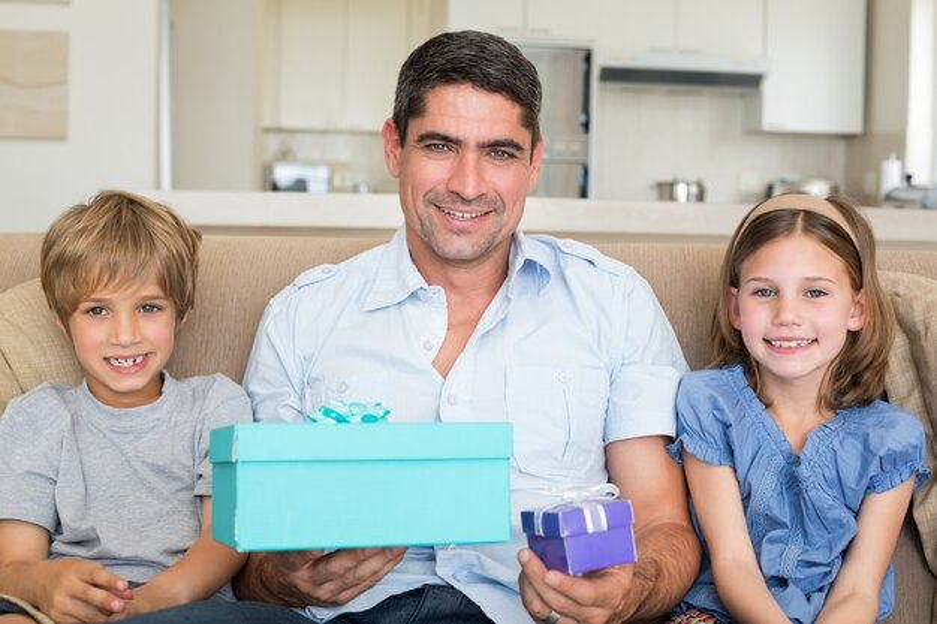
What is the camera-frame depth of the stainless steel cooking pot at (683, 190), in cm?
614.5
